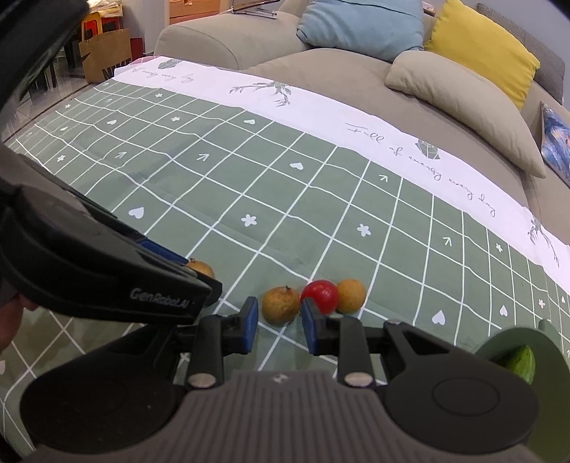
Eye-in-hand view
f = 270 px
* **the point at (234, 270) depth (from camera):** 0.204 m
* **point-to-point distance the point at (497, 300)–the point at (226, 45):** 0.715 m
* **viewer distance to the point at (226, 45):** 0.508 m
